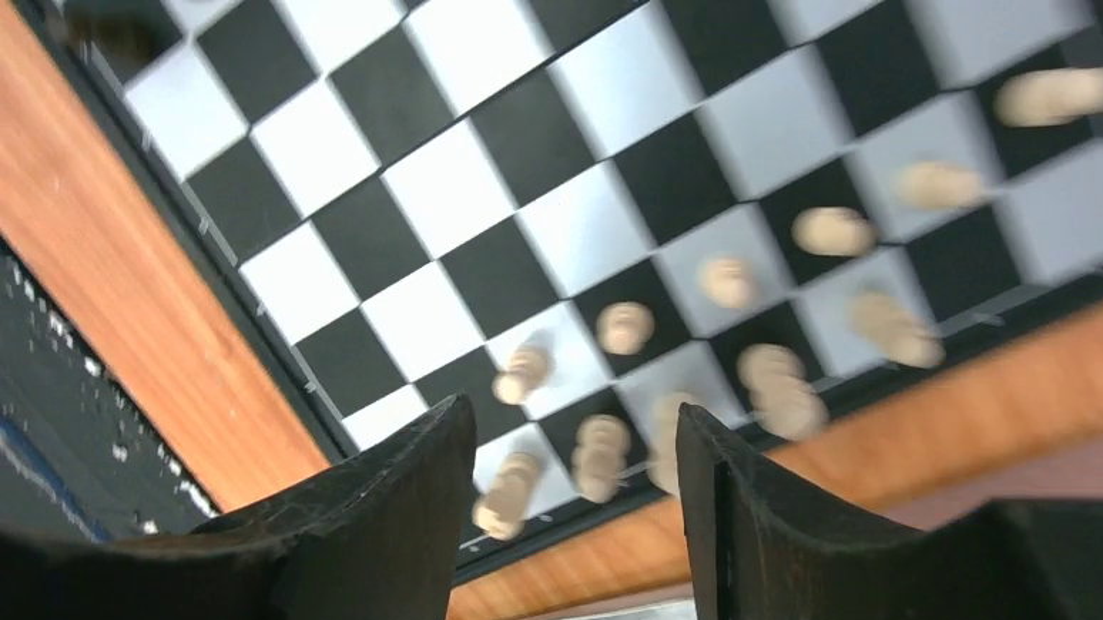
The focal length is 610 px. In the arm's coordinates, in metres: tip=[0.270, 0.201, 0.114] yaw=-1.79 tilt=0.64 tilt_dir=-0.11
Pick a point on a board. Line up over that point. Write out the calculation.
Board: at (455, 170)
Spot straight below the gripper: (601, 337)
Offset right in the picture ~ -0.051 m
Offset up in the picture ~ 0.059 m
Picture right, in the arm's axes = (cos(yaw), sin(yaw)) = (cos(-1.79), sin(-1.79)) = (-0.217, -0.976)
Picture up, in the arm's axes = (-sin(yaw), cos(yaw)) = (0.976, -0.217)
Move = offset right * picture right + offset up * picture up = -0.051 * (-0.217, -0.976) + 0.059 * (0.976, -0.217) = (0.069, 0.037) m
Goal = tip + move = (0.270, 0.201) + (0.069, 0.037) = (0.339, 0.238) m
Distance to move = sqrt(0.069**2 + 0.037**2) = 0.078 m
Lined up already (within 0.02 m)? 0.078 >= 0.02, so no
